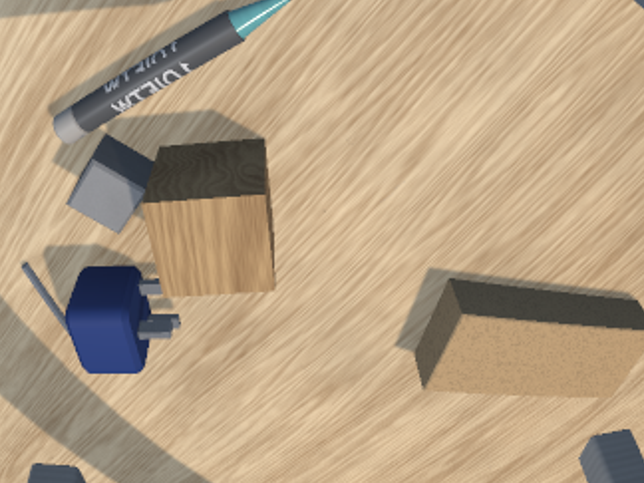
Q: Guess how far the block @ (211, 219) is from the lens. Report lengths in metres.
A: It's 0.221 m away.
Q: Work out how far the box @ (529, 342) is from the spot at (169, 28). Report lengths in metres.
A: 0.219 m
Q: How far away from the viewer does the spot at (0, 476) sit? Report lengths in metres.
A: 0.388 m from the camera.
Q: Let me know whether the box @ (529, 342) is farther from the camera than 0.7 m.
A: No.
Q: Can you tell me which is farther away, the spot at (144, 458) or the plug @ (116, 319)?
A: I'd go with the spot at (144, 458).
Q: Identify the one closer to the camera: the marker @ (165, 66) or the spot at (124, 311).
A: The marker @ (165, 66) is in front.
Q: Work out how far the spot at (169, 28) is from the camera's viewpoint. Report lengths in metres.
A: 0.221 m.
